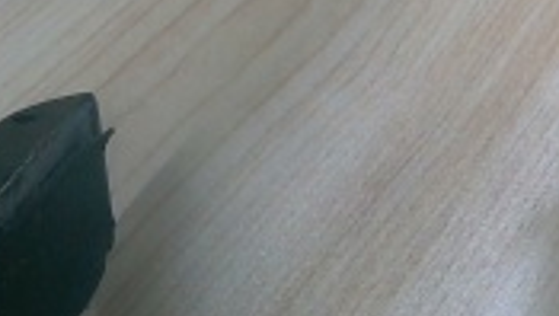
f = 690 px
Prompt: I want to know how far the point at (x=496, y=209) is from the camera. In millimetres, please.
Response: 105 mm

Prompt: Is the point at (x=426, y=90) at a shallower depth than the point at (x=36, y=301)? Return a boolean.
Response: false

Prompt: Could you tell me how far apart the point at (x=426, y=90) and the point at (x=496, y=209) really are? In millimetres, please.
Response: 23 mm

